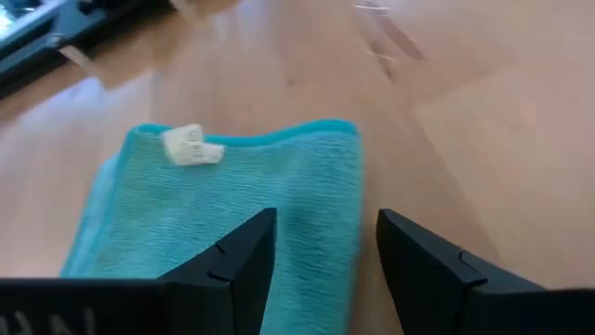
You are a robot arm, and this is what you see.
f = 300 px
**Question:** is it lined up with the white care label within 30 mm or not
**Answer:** no

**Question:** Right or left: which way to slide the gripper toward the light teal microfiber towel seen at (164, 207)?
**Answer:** left

